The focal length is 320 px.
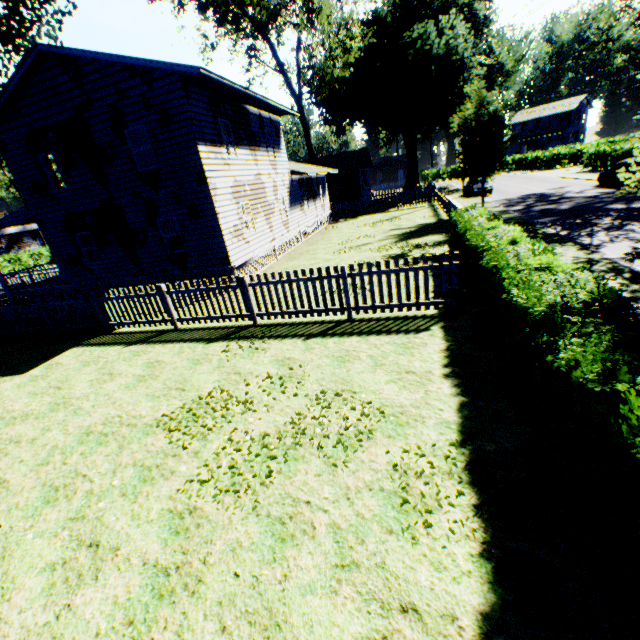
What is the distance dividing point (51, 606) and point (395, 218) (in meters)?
27.5

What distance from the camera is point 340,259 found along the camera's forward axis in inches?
659

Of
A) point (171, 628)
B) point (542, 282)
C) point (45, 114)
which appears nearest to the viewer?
point (171, 628)

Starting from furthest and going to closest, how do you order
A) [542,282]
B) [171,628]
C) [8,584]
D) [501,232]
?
1. [501,232]
2. [542,282]
3. [8,584]
4. [171,628]

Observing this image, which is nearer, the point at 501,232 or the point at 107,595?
the point at 107,595

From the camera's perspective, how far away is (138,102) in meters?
12.4

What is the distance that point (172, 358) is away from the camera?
359 inches

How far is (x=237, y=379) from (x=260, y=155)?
14.7 m

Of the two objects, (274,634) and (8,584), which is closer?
(274,634)

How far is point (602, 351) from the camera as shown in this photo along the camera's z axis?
342cm

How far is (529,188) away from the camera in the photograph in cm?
2977

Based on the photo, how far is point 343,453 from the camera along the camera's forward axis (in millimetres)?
4898

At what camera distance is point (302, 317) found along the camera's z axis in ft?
33.7

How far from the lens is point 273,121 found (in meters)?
19.6

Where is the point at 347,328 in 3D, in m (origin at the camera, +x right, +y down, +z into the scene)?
(0.77, 0.24, 8.94)

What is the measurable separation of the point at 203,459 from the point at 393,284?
340 inches

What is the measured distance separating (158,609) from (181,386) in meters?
4.72

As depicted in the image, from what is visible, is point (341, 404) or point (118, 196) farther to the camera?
point (118, 196)

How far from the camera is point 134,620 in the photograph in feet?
11.0

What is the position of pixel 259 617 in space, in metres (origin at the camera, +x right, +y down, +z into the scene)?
(-0.60, 2.96, 3.19)

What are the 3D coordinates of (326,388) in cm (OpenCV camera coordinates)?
(13, 139, 652)

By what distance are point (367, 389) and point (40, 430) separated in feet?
23.2

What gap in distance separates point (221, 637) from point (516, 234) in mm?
9109
